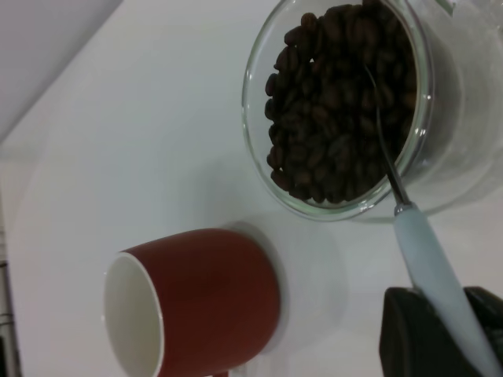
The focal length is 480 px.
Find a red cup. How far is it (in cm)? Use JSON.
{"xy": [192, 296], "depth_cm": 26.6}
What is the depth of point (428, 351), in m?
0.09
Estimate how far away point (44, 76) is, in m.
0.61
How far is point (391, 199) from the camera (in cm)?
24.3
